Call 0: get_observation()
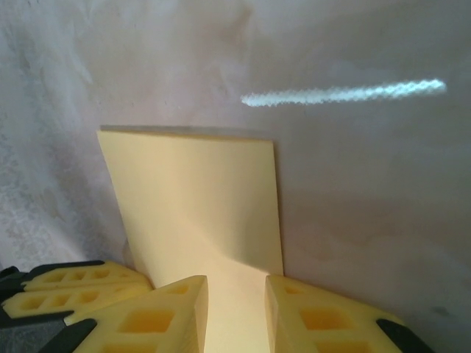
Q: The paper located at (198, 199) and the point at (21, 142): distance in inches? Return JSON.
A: {"value_in": 7.5}
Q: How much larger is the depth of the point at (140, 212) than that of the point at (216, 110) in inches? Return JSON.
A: {"value_in": 2.0}
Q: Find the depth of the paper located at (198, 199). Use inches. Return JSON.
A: {"value_in": 4.0}
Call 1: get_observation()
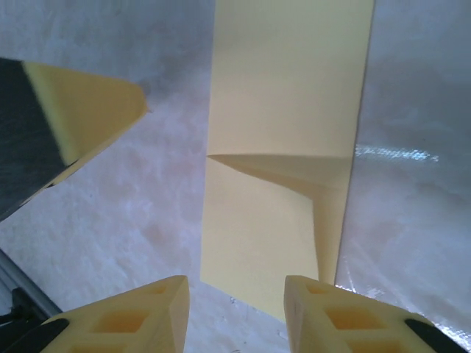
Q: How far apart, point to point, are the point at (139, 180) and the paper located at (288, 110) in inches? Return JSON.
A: {"value_in": 5.8}
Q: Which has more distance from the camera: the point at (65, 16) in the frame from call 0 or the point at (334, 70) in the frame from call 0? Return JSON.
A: {"value": "point at (65, 16) in the frame from call 0"}
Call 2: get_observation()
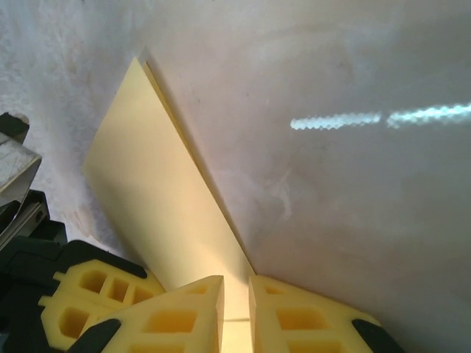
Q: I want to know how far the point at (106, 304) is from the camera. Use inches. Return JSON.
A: {"value_in": 4.5}
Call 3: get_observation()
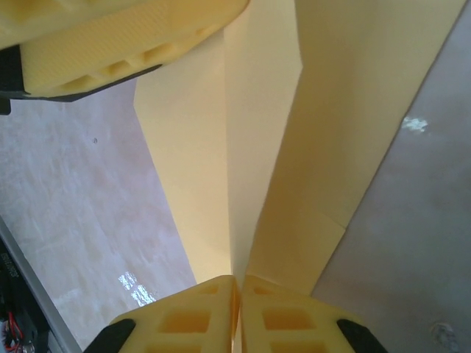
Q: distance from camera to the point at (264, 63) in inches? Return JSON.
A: {"value_in": 3.6}
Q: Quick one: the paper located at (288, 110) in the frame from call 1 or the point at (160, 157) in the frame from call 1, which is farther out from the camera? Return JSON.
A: {"value": "point at (160, 157) in the frame from call 1"}
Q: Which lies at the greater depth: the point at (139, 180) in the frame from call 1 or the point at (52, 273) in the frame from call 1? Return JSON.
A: {"value": "point at (52, 273) in the frame from call 1"}
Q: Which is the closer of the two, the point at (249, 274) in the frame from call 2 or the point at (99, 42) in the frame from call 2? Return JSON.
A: {"value": "point at (249, 274) in the frame from call 2"}
